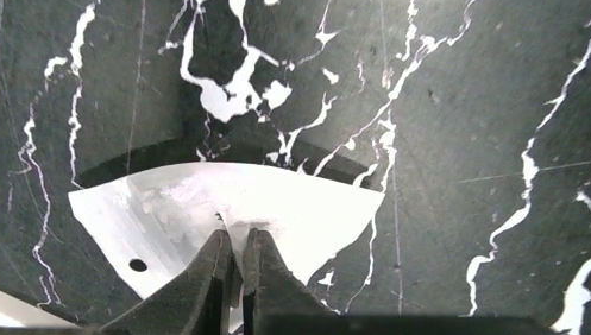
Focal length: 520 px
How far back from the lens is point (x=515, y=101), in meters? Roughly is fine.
Approximately 0.15 m.
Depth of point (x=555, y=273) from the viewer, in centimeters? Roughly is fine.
Around 17 cm.
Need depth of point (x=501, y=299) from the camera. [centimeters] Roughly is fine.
17 cm, roughly.
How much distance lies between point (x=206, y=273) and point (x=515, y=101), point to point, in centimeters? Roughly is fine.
~10 cm
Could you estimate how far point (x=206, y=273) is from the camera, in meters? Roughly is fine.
Approximately 0.11 m.
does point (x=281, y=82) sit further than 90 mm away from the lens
Yes.
